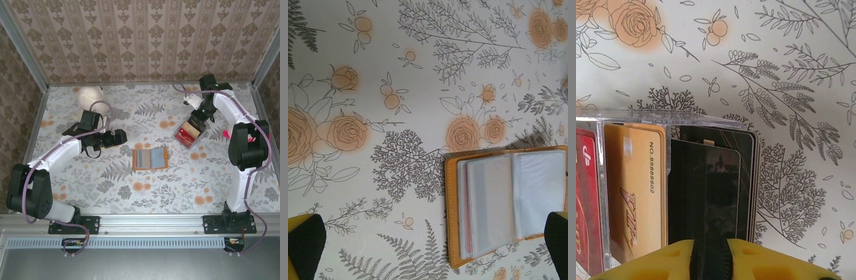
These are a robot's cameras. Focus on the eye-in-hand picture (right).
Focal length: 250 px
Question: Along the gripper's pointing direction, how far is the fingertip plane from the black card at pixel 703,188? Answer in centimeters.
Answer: The along-axis distance from the fingertips to the black card at pixel 703,188 works out to 3.0 centimeters.

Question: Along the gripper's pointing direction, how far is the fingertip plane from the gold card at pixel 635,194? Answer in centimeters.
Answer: The along-axis distance from the fingertips to the gold card at pixel 635,194 works out to 4.1 centimeters.

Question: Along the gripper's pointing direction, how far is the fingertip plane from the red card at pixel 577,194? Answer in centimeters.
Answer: The along-axis distance from the fingertips to the red card at pixel 577,194 works out to 5.4 centimeters.

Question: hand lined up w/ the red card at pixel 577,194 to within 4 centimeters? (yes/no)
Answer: No.

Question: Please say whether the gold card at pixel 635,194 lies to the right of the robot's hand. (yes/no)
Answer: No.

